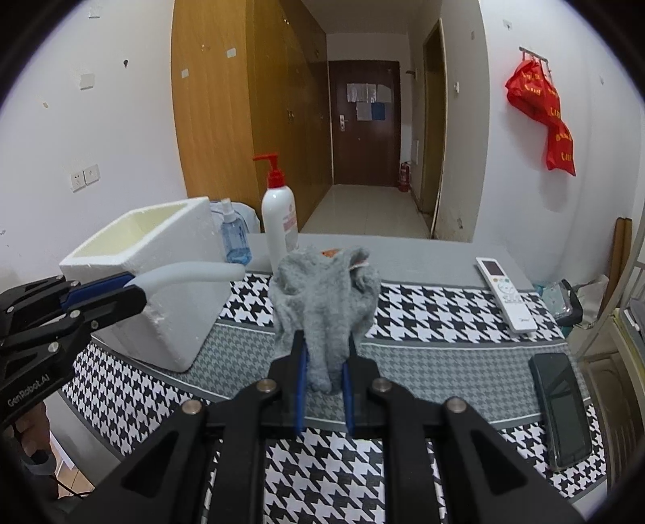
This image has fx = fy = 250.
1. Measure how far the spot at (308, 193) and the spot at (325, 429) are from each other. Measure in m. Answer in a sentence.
The distance of the spot at (308, 193) from the spot at (325, 429) is about 2.490 m.
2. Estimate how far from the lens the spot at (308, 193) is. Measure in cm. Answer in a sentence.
Seen from the camera, the spot at (308, 193) lies at a depth of 248.2 cm.
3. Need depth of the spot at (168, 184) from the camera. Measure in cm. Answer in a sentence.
The spot at (168, 184) sits 130.0 cm from the camera.
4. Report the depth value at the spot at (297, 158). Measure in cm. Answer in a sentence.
From the lens, the spot at (297, 158) is about 202.8 cm away.
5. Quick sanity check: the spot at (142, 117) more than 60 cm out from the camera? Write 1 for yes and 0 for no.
1
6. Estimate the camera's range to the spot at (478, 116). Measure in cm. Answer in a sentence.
Looking through the camera, the spot at (478, 116) is about 92.5 cm away.
